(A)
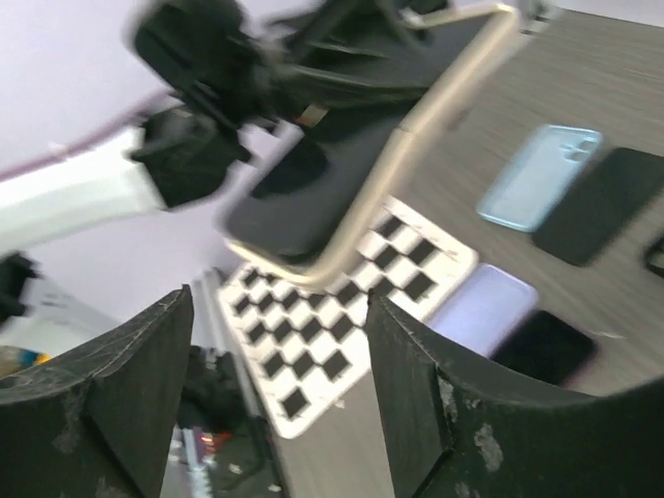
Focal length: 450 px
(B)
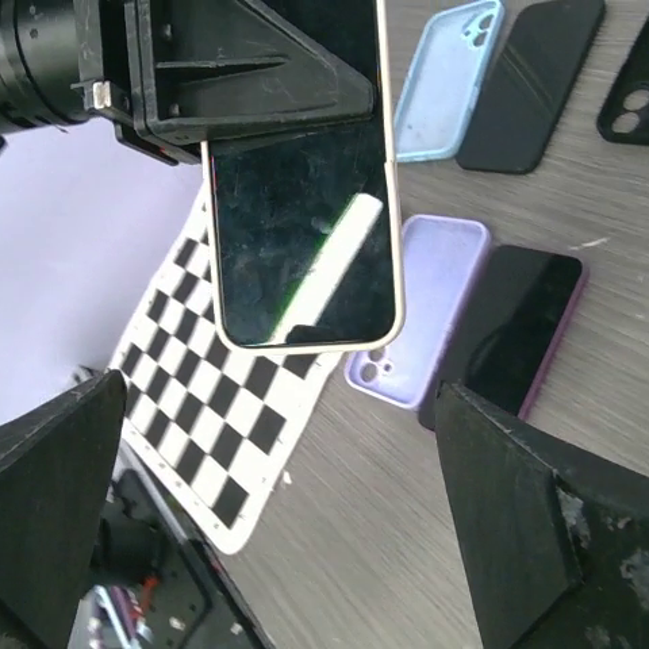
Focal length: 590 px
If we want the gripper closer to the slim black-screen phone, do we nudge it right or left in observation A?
right
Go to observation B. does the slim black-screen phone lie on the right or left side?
right
